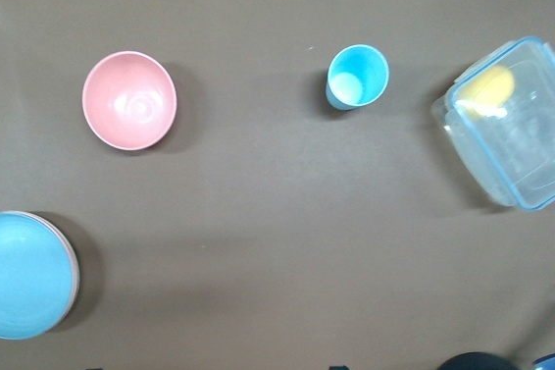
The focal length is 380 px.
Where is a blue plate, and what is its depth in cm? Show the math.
Location: (11, 266)
Endpoints: (12, 212), (12, 339)
Span in the image = 339 - 212 = 127 px
Real span ≈ 19.9 cm
Distance = focal length · real span / span in the image = 380 · 19.9 / 127 = 59.5 cm
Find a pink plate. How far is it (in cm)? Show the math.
Location: (128, 94)
Endpoints: (129, 51), (129, 149)
Span in the image = 149 - 51 = 98 px
Real span ≈ 13.9 cm
Distance = focal length · real span / span in the image = 380 · 13.9 / 98 = 53.9 cm
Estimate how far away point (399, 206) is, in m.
0.581
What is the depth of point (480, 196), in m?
0.572
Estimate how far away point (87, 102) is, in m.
0.564
